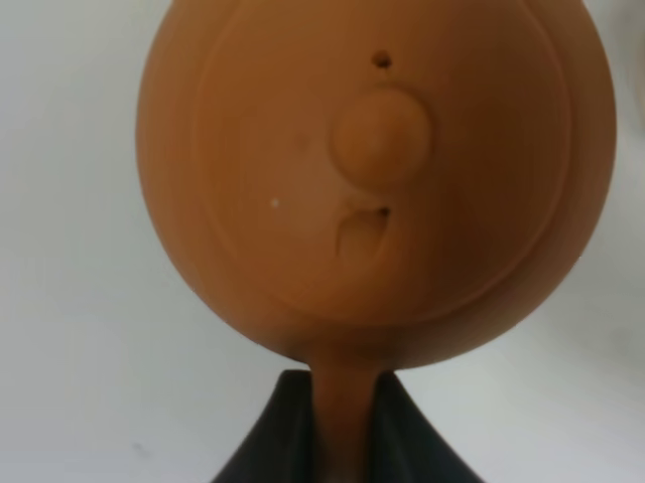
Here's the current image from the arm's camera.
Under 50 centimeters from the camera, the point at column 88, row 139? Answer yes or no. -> Yes
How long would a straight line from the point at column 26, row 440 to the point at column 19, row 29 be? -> Around 19.2 centimeters.
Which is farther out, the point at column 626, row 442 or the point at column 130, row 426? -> It would be the point at column 130, row 426.
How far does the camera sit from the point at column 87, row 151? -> 27.1 centimeters or so.
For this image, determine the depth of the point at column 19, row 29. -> The depth is 26.7 centimeters.
